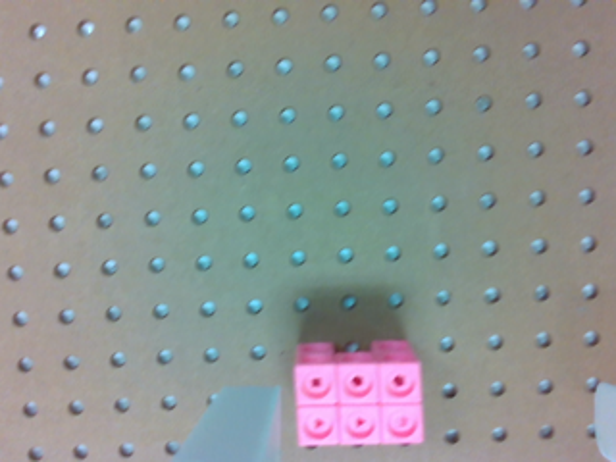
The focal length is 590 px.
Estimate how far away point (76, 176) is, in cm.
31.3
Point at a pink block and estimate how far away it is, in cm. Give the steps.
Position in the image: (401, 420)
Endpoints: (382, 424), (422, 424)
Size in pixels = 422 - 382 = 40 px
True size: about 1.9 cm
Depth = focal length * true size / size in pixels = 590 * 1.9 / 40 = 28.0 cm
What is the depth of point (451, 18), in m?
0.30
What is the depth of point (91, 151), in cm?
31.2
